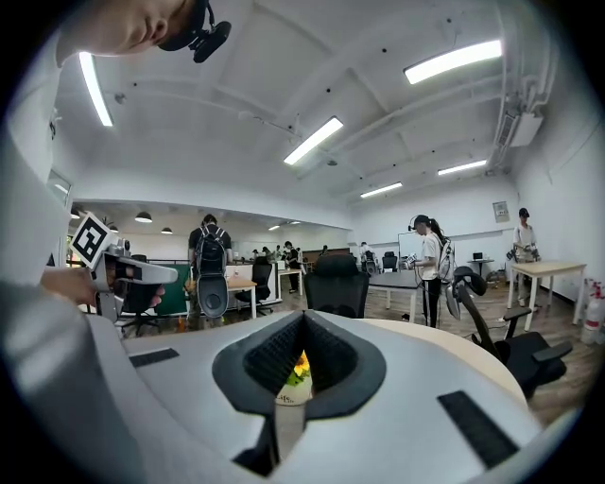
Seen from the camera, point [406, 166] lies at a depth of 3.32 metres.
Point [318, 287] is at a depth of 1.15 metres.
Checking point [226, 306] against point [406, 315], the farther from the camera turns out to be point [406, 315].
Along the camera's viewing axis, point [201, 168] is 2.59 metres out.
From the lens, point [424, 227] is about 1.43 metres away.
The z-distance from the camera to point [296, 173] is 4.19 metres.
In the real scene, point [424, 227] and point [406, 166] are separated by 3.11 metres, point to point.
